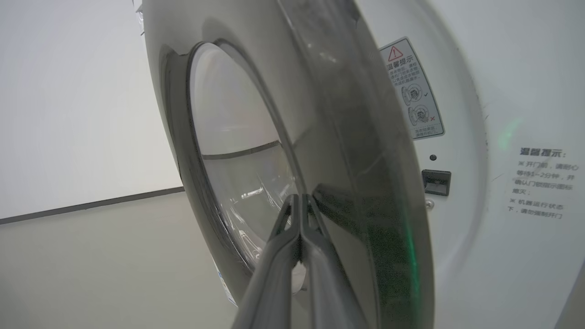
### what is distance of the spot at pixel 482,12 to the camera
Around 140 mm.

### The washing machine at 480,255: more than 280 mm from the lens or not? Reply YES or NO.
NO.

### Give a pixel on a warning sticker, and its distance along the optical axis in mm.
411,91, 196 mm

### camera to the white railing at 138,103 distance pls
No white railing in view, so I can't say.

